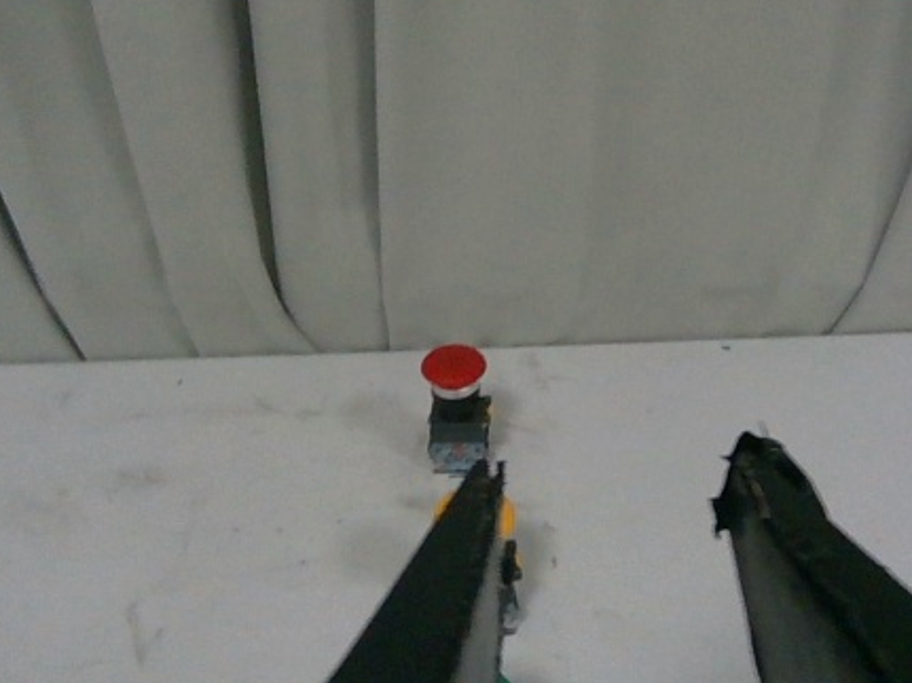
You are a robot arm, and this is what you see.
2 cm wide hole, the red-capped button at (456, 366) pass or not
no

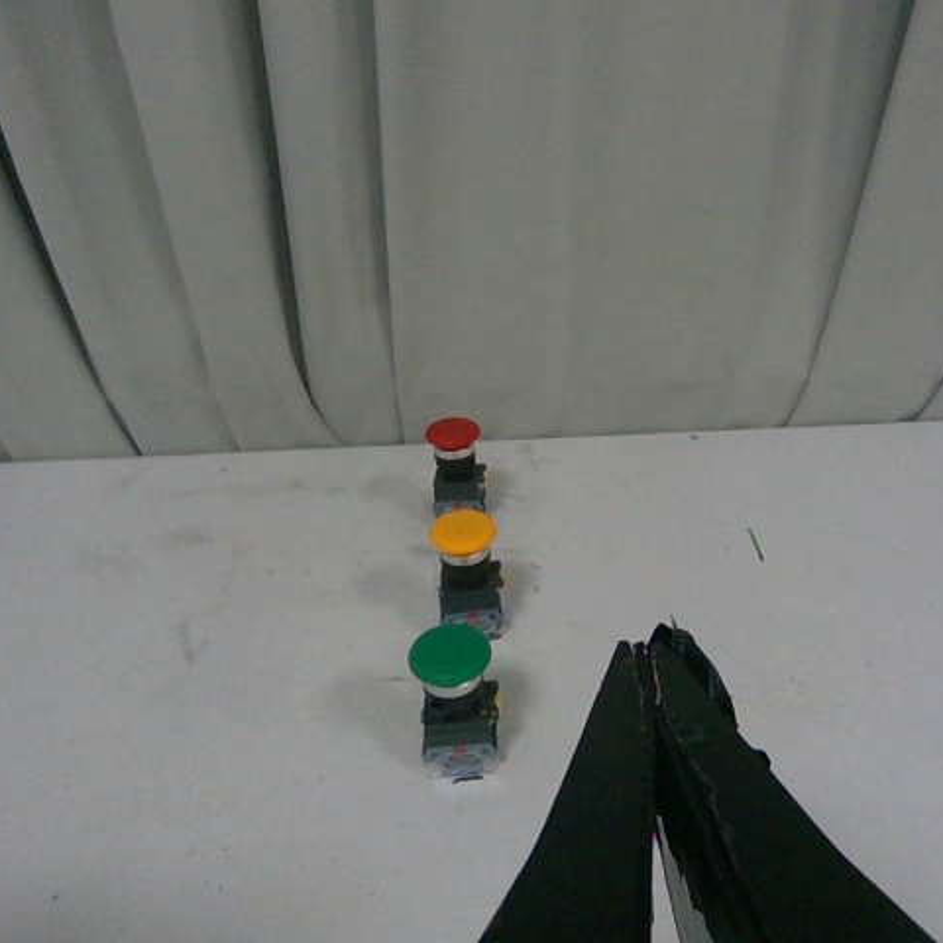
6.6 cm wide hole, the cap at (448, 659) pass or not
yes

